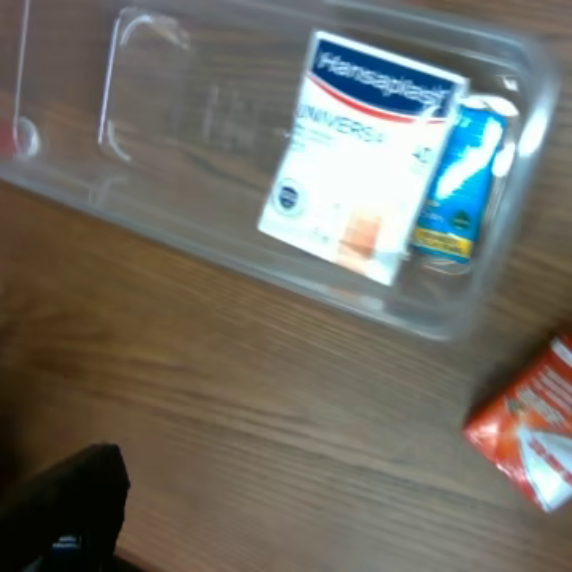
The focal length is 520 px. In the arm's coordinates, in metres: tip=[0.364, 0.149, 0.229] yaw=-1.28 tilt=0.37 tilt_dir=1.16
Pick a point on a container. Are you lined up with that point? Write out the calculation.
Container: pixel (123, 113)
Spot straight below the gripper: (475, 270)
Offset right in the picture ~ -0.260 m
Offset up in the picture ~ 0.103 m
Picture right, in the arm's axes = (cos(yaw), sin(yaw)) = (cos(-1.28), sin(-1.28)) = (0.287, -0.958)
Picture up, in the arm's axes = (-sin(yaw), cos(yaw)) = (0.958, 0.287)
Move = offset right * picture right + offset up * picture up = -0.260 * (0.287, -0.958) + 0.103 * (0.958, 0.287) = (0.024, 0.279) m
Target = tip + move = (0.364, 0.149) + (0.024, 0.279) = (0.388, 0.428) m
Distance to move = sqrt(0.024**2 + 0.279**2) = 0.280 m
Lined up (within 0.02 m)? 0.280 >= 0.02, so no
